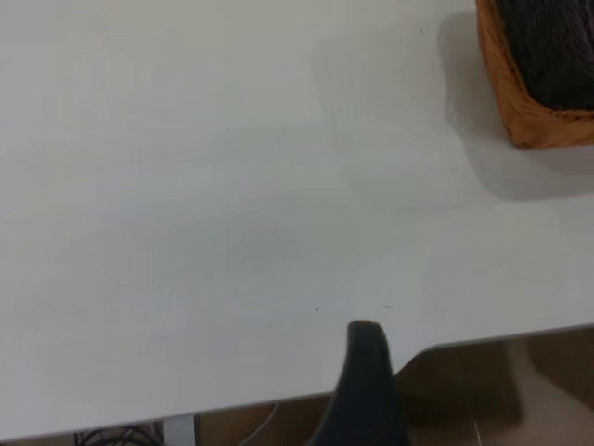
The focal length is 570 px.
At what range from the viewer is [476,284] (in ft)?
1.621

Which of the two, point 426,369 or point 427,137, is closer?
point 427,137

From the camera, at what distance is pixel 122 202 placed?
0.517 metres

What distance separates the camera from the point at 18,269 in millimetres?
490

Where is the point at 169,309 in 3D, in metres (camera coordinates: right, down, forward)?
(-0.113, 0.067, 0.480)

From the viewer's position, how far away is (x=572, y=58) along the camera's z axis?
0.407 metres

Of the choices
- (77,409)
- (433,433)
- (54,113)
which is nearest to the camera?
(77,409)

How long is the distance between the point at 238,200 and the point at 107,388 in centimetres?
19.2

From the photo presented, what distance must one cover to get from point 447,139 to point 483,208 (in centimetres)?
7.7

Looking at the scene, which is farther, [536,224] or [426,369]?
[426,369]

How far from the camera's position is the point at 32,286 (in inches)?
19.08

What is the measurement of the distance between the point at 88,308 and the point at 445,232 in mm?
316

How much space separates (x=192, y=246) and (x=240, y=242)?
0.042 meters

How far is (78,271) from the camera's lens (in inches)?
19.30

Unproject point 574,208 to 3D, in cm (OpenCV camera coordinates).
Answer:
(24.9, -1.9, 52.6)

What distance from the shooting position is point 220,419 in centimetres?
118.4

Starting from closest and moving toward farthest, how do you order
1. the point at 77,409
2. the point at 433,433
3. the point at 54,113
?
1. the point at 77,409
2. the point at 54,113
3. the point at 433,433

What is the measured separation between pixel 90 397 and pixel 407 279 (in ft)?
0.907

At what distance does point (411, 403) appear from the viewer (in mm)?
1210

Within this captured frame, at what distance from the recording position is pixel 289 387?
1.501 feet

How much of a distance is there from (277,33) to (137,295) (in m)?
0.305

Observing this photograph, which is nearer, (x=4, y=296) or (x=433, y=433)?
(x=4, y=296)

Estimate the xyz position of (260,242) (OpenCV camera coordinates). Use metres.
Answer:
(-0.038, 0.012, 0.505)
